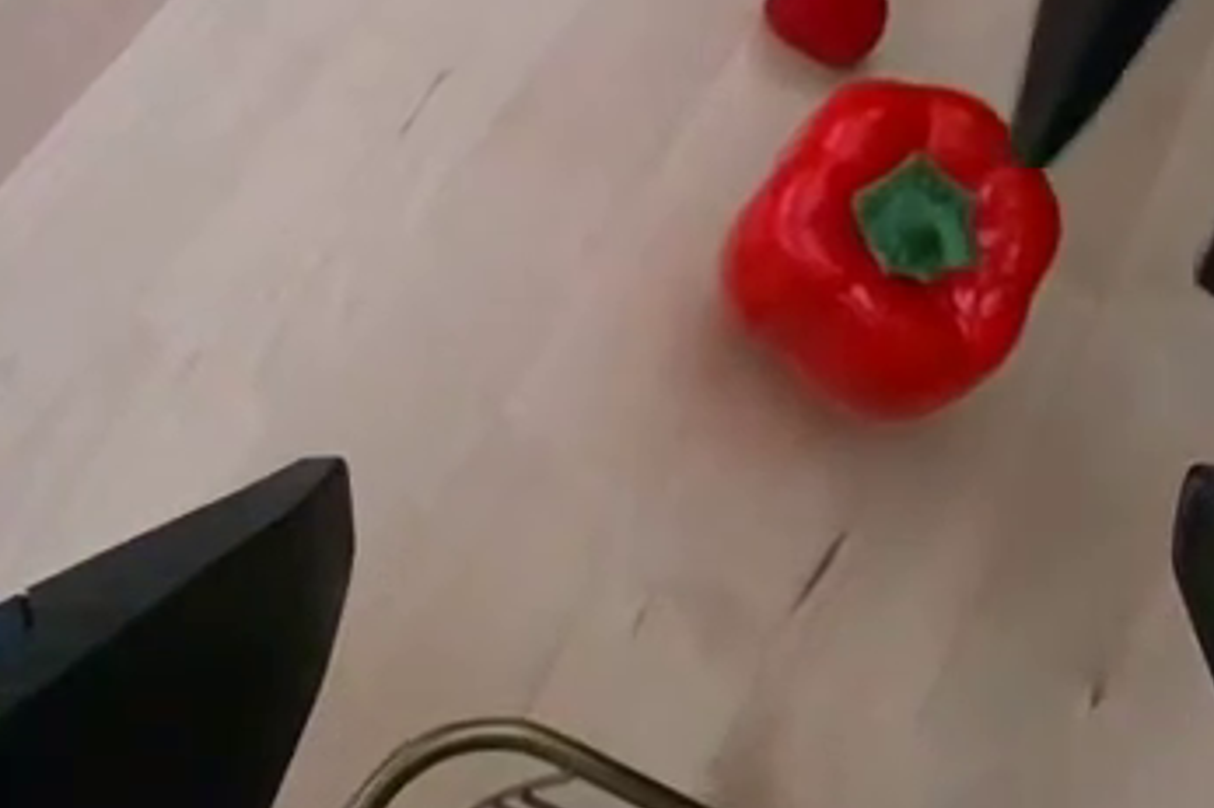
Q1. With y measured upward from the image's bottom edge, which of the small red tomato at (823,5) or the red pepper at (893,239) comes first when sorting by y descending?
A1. the small red tomato

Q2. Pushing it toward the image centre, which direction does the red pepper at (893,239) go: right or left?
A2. left

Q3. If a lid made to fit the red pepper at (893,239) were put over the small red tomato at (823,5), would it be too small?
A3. no

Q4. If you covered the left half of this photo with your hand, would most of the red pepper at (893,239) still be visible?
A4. yes

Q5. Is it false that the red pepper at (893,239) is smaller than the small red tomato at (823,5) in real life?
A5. yes

